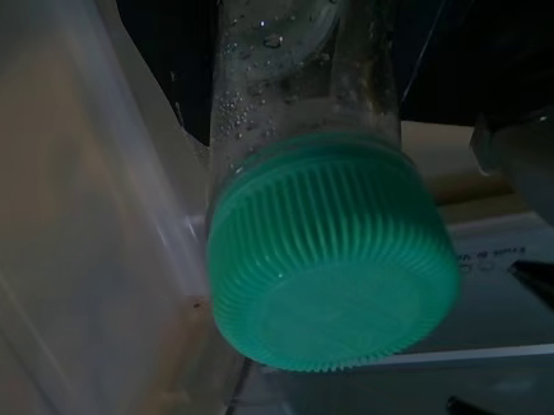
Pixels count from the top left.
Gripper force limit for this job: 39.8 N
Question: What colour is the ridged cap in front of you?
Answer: Green, slightly teal

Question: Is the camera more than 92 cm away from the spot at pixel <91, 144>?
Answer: Nope

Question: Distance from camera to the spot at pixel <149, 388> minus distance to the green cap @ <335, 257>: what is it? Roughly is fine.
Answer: 36 cm

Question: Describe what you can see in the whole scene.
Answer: A clear plastic bottle with a ridged green screw cap fills the middle of the view, with the cap nearest to you and droplets on the bottle. Pale, smooth panels surround it in dim light, and one at the right has some small printed text. Dark shapes are visible at the top and along the right edge.

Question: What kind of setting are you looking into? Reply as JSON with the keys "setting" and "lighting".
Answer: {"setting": "looks like the inside of a fridge or a similar storage compartment", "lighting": "dim"}

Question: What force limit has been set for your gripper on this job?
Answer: 39.8 N

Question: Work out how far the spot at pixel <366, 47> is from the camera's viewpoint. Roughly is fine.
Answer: 7 cm

